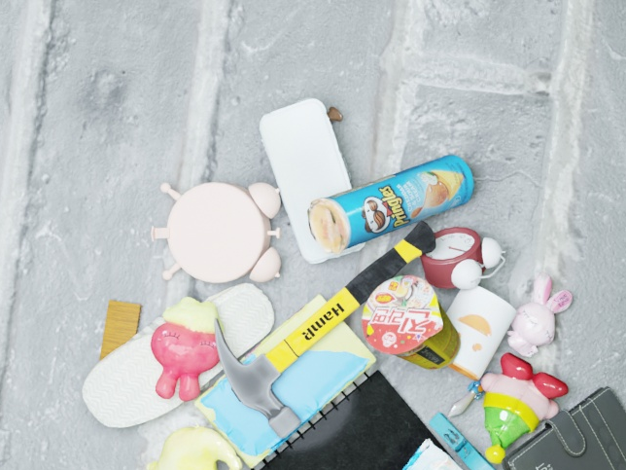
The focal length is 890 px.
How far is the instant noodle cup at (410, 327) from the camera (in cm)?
110.0
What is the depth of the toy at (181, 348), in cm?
113.4
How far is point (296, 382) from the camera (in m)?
1.133
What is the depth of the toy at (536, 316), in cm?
119.4
